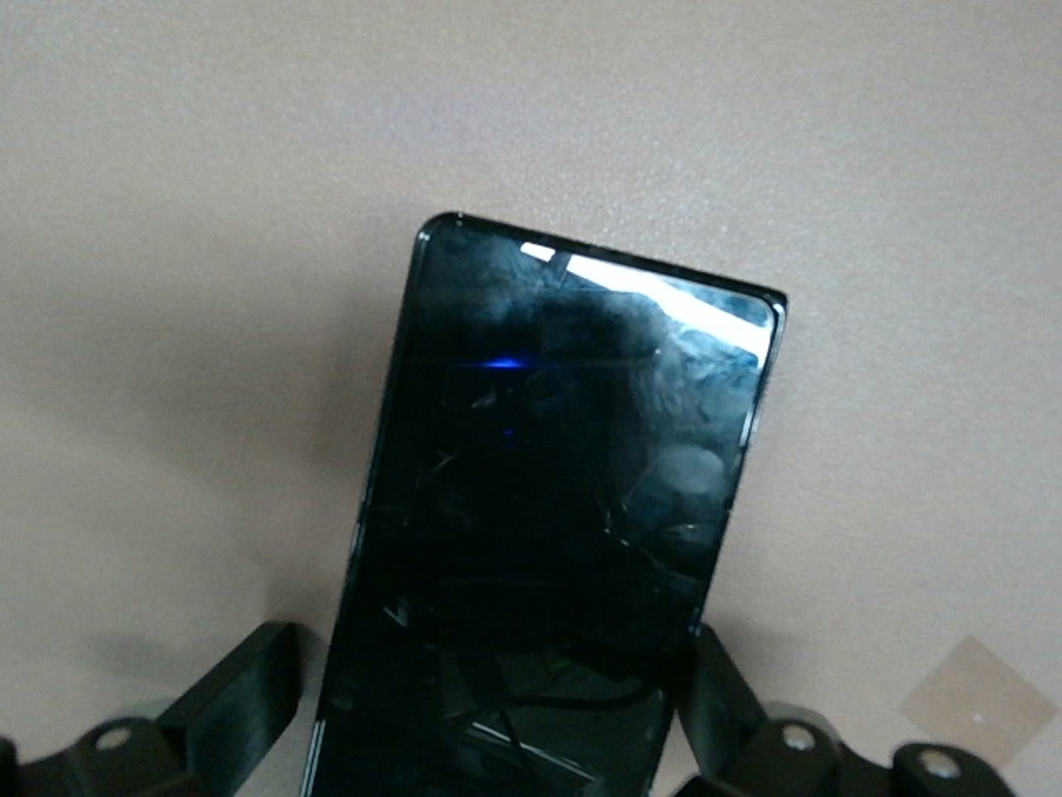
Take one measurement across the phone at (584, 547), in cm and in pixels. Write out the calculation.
True size ≈ 6.8 cm
Endpoints: (364, 501), (710, 574)
Size in the image = sqrt((710 - 364)^2 + (574 - 501)^2) = 354 px
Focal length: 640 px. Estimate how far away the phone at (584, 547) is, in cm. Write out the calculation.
Depth = focal length * true size / size in the image = 640 * 6.8 / 354 = 12.3 cm
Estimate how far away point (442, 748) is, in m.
0.128
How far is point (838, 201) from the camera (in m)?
0.130
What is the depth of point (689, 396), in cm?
12.0
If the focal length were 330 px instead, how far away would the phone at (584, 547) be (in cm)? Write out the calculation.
Depth = focal length * true size / size in the image = 330 * 6.8 / 354 = 6.3 cm
